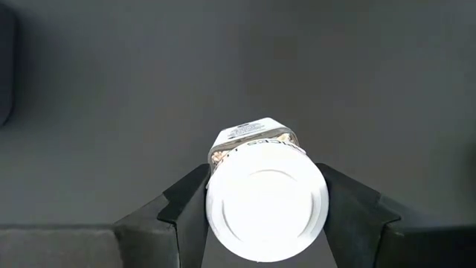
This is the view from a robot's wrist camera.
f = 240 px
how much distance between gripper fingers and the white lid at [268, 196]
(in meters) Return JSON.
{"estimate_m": 0.023}
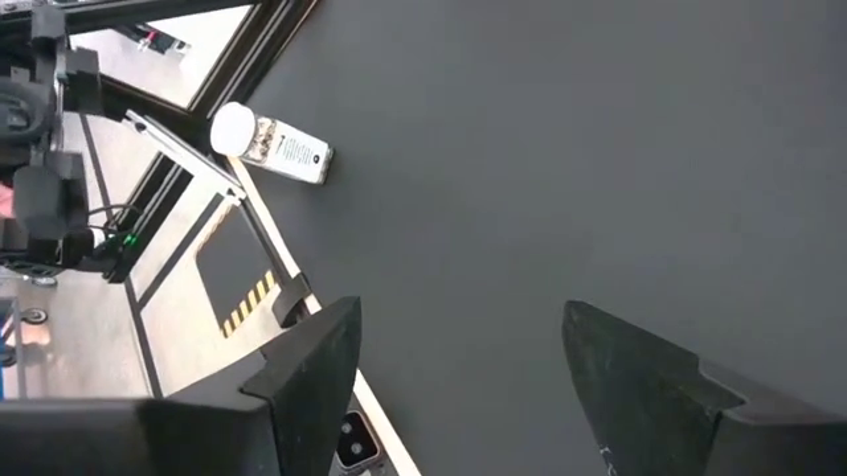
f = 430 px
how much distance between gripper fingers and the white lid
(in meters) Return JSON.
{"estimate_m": 0.332}
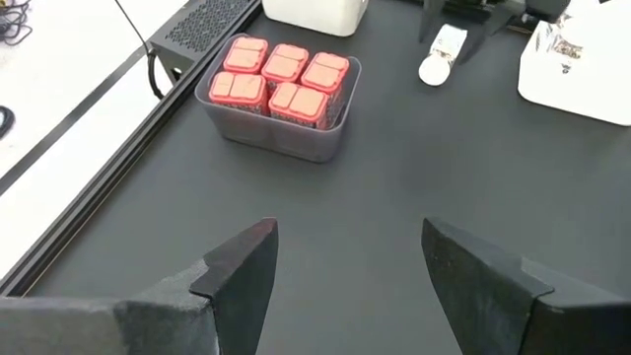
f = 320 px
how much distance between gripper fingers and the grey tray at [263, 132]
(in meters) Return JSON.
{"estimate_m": 0.330}
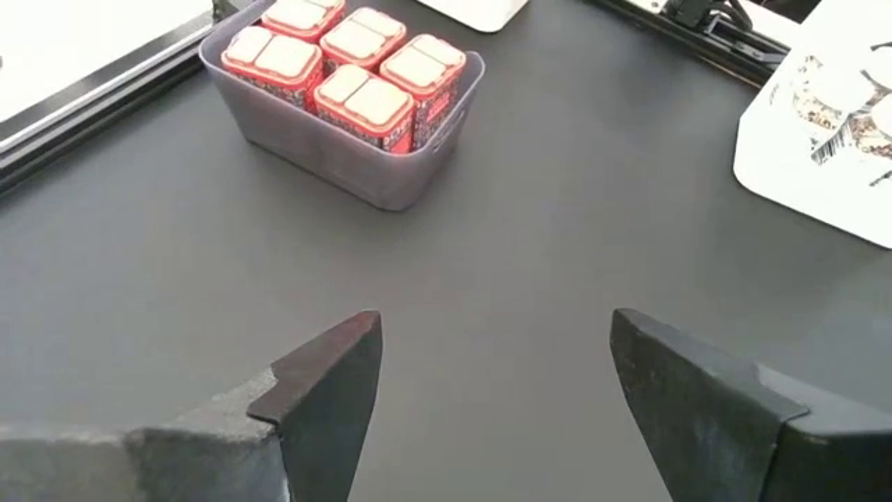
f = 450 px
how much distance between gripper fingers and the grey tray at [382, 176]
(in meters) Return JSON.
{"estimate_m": 0.251}
